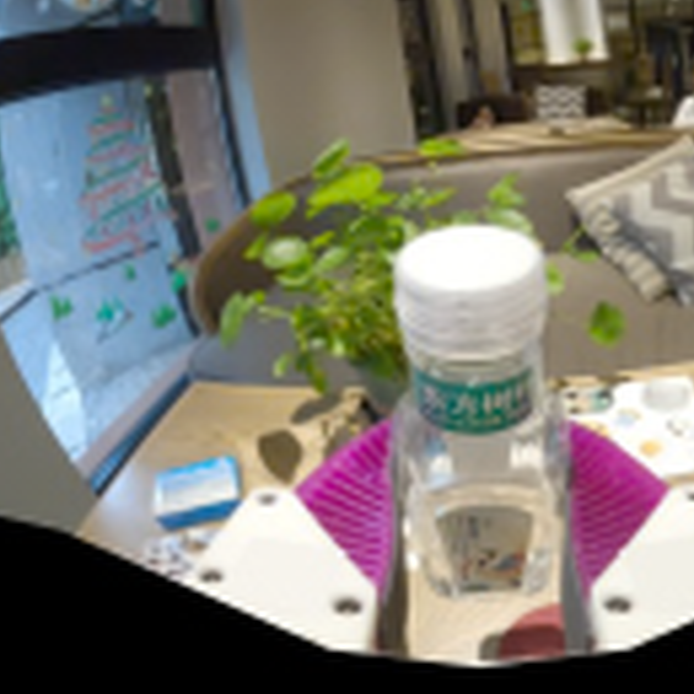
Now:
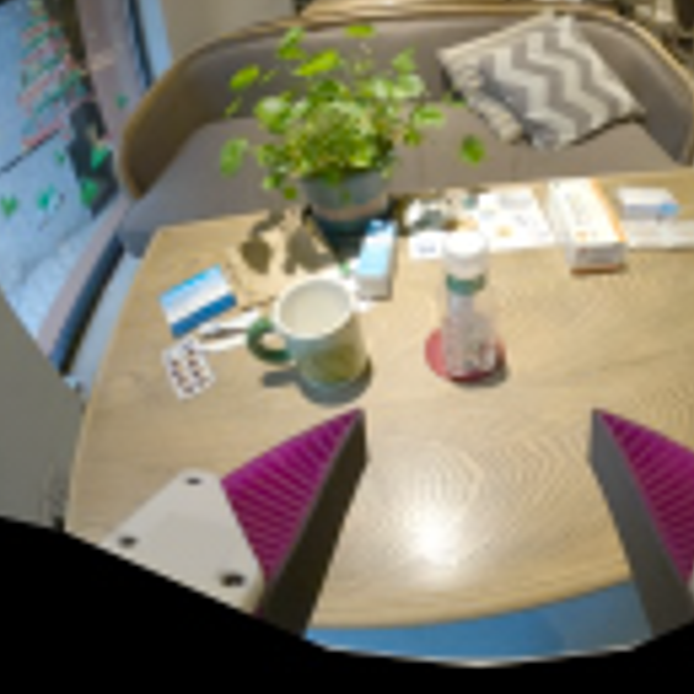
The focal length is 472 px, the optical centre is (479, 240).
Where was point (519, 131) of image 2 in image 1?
[663, 286]
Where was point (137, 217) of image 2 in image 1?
[204, 358]
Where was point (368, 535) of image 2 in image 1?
out of view
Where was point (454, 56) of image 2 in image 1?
[585, 196]
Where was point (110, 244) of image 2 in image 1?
[185, 375]
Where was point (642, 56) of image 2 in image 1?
out of view
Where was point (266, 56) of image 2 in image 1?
hidden
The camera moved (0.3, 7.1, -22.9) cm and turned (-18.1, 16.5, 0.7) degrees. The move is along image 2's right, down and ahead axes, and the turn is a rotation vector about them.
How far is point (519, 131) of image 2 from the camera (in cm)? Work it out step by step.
Match in image 1: (663, 286)
Lens distortion: too large to triangulate
Depth by eye ≈ 140.5 cm
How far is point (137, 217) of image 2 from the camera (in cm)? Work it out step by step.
Match in image 1: (204, 358)
Lens distortion: too large to triangulate
Depth by eye ≈ 104.2 cm
